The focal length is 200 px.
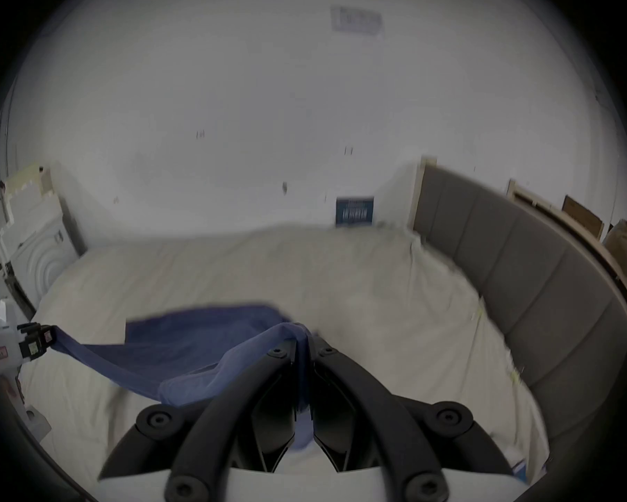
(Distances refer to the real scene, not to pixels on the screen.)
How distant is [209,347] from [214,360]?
0.04m

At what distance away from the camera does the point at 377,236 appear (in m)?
0.76

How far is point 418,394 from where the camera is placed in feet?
0.87

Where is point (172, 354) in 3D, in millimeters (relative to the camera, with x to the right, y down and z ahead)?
(-320, 236, 332)

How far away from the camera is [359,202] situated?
86.3cm

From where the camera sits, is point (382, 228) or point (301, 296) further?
point (382, 228)

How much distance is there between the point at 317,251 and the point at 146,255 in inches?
30.15

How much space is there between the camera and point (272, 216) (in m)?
0.87

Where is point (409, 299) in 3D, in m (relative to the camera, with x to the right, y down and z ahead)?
(0.248, 0.125, 0.464)

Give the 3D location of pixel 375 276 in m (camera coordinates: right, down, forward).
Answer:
(0.178, 0.073, 0.551)

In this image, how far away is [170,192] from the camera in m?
0.74

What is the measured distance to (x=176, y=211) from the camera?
79.4cm

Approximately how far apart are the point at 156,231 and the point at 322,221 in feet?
2.89

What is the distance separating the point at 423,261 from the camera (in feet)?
1.89

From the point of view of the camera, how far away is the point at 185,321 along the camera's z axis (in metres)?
0.41

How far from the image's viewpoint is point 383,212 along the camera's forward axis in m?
0.90

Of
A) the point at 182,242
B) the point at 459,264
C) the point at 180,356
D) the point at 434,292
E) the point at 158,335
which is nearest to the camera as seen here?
the point at 180,356

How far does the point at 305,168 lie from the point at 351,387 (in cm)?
80.7

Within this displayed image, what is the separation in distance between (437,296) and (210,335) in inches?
22.92

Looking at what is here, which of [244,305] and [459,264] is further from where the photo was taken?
[459,264]

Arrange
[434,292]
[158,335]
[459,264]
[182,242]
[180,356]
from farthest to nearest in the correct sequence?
[182,242] > [459,264] > [434,292] > [158,335] > [180,356]

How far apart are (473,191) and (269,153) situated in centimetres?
73.5
